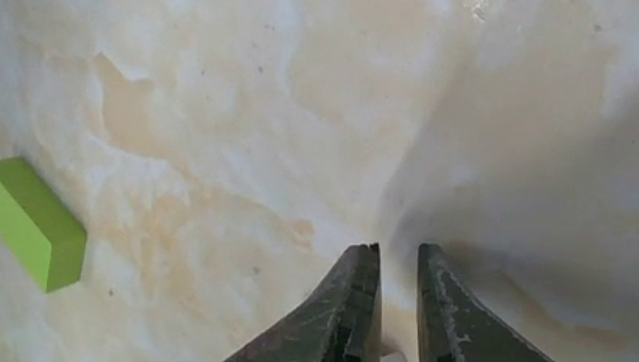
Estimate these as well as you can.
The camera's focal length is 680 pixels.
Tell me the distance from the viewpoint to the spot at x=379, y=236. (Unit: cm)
That's 16.0 centimetres.
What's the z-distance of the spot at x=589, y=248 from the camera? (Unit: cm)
The camera is 12.3 centimetres from the spot at x=589, y=248.
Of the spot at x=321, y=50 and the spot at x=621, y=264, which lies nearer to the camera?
It's the spot at x=621, y=264.
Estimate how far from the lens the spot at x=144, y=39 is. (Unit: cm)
Maybe 20.7 centimetres.
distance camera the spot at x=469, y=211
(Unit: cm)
Around 14.0 centimetres.
